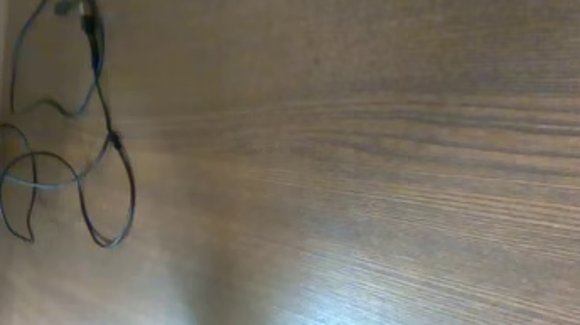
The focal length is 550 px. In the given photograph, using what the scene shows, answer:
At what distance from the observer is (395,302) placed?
0.318 m

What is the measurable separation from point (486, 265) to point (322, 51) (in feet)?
0.581

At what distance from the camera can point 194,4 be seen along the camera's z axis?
19.38 inches

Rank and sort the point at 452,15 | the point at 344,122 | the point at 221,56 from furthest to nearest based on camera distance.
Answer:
the point at 221,56
the point at 344,122
the point at 452,15

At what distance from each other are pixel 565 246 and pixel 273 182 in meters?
0.206

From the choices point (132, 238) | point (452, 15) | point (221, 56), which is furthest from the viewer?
point (132, 238)

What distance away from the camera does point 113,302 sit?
0.572 meters

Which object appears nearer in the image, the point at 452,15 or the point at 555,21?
the point at 555,21

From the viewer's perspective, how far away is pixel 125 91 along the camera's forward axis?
0.577 m

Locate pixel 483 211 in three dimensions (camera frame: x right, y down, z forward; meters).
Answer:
(0.100, 0.025, 0.283)

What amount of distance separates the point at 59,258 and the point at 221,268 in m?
0.338

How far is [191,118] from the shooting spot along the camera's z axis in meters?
0.484

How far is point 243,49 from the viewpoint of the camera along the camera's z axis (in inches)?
17.20

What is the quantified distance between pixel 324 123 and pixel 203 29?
0.175 m

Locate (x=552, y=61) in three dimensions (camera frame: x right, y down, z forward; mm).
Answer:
(126, -49, 262)

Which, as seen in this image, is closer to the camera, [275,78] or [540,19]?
[540,19]

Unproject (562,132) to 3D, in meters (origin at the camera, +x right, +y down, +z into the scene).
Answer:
(0.128, -0.014, 0.256)

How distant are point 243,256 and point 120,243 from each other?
0.204 metres

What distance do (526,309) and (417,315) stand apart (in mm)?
64

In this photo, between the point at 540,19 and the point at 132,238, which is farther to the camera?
the point at 132,238

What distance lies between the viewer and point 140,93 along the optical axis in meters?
0.553

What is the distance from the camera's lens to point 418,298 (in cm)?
30.7

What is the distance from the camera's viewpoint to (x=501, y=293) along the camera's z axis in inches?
10.73
